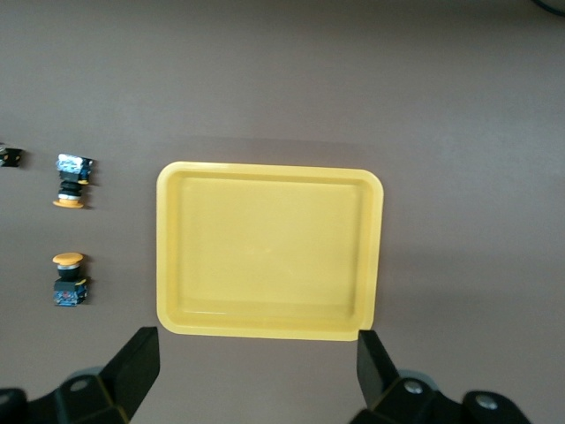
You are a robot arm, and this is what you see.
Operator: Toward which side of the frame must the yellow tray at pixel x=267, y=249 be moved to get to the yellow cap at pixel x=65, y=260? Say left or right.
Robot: left
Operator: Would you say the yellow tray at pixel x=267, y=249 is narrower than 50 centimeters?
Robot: yes
